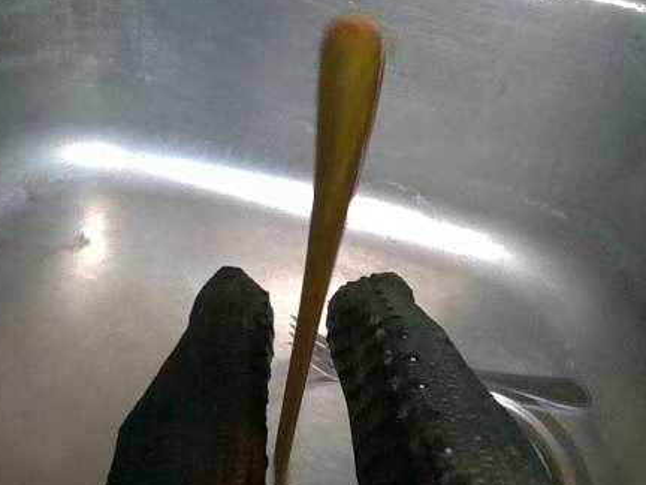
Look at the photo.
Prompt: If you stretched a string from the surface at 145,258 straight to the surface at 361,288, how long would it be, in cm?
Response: 29.1 centimeters

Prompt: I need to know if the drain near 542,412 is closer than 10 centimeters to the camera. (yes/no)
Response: no

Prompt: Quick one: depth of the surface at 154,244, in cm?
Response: 37.1 centimeters

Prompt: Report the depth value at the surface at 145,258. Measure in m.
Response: 0.363 meters

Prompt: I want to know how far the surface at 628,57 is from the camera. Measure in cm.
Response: 32.8 centimeters

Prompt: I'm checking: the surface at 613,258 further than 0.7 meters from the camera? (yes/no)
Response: no

